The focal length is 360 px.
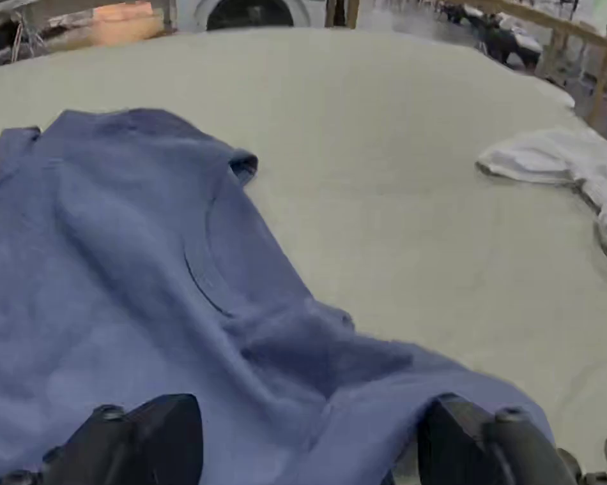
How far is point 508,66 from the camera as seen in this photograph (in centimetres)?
336.1

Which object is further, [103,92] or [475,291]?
[103,92]

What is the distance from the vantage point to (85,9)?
1205mm

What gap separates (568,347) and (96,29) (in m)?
2.232

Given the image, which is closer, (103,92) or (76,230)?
(76,230)

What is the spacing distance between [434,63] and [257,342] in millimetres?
737

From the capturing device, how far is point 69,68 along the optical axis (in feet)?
2.052

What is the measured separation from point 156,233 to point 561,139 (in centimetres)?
45.9

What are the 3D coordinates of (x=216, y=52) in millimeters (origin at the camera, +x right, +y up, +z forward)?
(-177, 386, 659)

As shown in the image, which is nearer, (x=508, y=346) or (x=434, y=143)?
(x=508, y=346)

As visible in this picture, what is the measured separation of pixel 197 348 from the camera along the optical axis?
7.68 inches

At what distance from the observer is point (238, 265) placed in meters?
0.242

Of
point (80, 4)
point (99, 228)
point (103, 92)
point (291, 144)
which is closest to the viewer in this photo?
point (99, 228)

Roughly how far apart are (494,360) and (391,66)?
605 mm

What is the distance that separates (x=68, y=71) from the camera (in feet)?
2.008

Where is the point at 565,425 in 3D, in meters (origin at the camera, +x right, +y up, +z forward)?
(0.161, -0.114, 0.166)

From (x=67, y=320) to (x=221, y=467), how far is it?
0.464 feet

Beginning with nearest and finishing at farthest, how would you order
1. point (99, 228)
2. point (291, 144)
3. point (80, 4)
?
point (99, 228), point (291, 144), point (80, 4)

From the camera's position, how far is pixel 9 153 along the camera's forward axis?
0.306 meters

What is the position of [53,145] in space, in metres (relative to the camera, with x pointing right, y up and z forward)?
(-0.266, 0.103, 0.319)

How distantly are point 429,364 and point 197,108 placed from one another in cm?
42.0

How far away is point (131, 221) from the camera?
9.76 inches

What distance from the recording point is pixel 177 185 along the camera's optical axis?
29.4 centimetres
